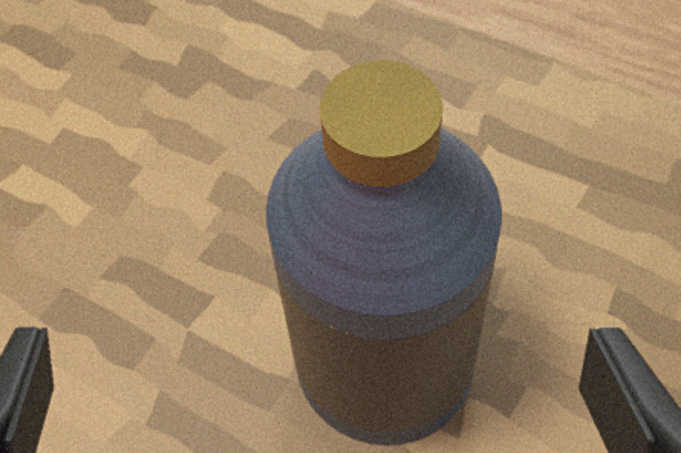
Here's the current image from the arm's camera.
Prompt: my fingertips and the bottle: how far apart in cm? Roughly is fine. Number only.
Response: 10

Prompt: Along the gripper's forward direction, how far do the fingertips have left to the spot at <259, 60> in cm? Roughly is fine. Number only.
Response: 30

